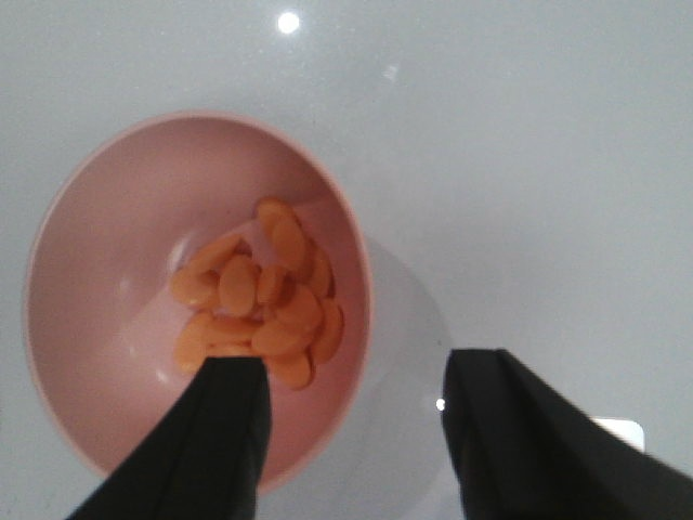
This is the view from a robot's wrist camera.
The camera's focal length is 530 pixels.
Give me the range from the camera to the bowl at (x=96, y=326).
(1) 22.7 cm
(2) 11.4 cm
1
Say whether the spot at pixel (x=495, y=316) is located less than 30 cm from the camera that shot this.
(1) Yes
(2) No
1
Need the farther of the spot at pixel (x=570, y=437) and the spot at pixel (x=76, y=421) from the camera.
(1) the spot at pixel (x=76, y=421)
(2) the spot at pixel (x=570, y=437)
1
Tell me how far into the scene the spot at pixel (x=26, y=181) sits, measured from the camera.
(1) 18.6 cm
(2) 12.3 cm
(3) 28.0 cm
3
